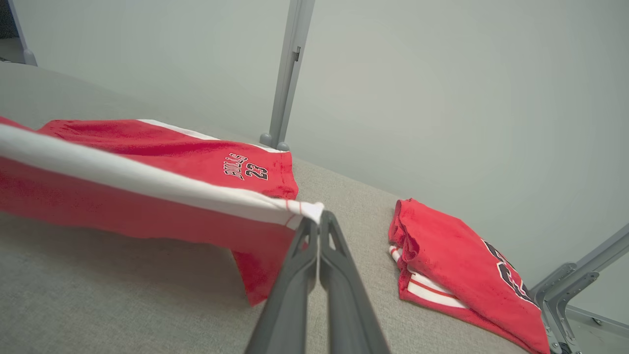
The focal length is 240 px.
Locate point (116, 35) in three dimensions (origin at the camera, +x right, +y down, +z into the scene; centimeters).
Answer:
(-61.7, -50.6, 73.2)

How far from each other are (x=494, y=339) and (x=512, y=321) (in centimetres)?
3.2

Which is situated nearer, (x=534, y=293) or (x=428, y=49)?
(x=428, y=49)

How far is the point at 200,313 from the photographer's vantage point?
187 mm

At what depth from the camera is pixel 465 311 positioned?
0.257 meters

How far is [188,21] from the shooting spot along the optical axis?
0.661 meters

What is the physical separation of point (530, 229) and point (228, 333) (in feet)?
2.892

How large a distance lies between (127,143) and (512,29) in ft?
2.396

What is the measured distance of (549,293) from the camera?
76.1 centimetres

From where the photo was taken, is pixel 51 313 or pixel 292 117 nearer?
pixel 51 313

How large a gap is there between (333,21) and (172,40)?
0.483m

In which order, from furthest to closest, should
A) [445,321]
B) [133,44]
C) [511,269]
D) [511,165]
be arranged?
[133,44]
[511,165]
[511,269]
[445,321]

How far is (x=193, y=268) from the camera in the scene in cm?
21.3

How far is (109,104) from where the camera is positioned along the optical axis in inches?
15.95

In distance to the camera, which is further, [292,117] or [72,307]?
[292,117]

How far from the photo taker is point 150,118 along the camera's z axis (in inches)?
16.06

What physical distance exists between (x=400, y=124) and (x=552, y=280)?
708mm

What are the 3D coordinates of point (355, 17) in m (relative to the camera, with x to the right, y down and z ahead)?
(0.097, -0.414, 0.552)

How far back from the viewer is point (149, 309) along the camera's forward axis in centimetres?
18.0

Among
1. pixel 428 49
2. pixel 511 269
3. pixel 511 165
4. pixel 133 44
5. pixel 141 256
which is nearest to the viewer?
pixel 141 256

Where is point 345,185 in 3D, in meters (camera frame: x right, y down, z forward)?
(0.055, -0.019, 0.416)

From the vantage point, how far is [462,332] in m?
0.247

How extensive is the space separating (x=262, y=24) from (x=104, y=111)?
44.3cm
